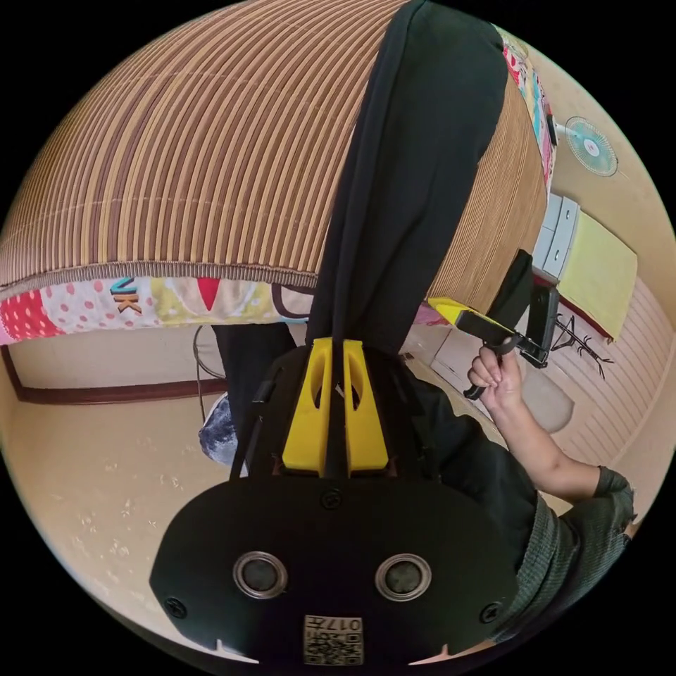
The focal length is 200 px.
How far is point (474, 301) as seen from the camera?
1.598 ft

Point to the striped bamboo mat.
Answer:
(197,162)

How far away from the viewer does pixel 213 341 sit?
0.92 m

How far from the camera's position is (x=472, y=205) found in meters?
0.24

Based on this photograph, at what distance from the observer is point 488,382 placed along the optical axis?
24.5 centimetres

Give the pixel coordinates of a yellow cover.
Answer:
(598,267)

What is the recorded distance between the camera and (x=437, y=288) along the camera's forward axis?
1.085 feet

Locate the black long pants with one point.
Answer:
(415, 176)

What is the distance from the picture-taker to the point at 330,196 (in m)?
0.14

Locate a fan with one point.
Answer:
[591, 144]

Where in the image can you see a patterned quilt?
(176, 299)
